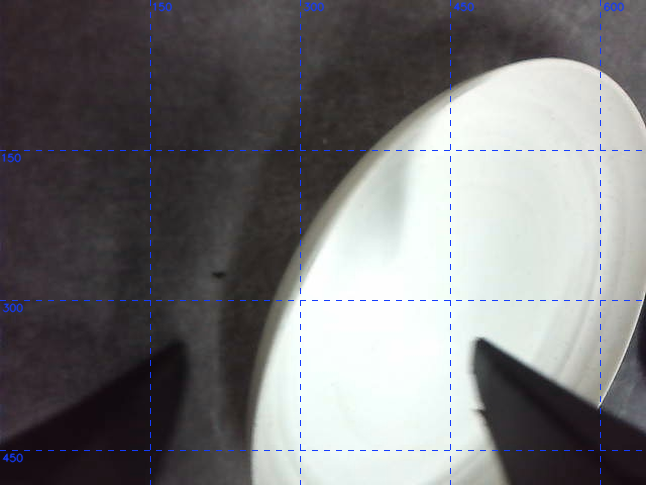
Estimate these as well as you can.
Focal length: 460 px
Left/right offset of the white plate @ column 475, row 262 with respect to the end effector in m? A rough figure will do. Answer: 0.05 meters right
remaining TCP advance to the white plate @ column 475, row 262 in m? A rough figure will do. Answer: About 0.06 meters
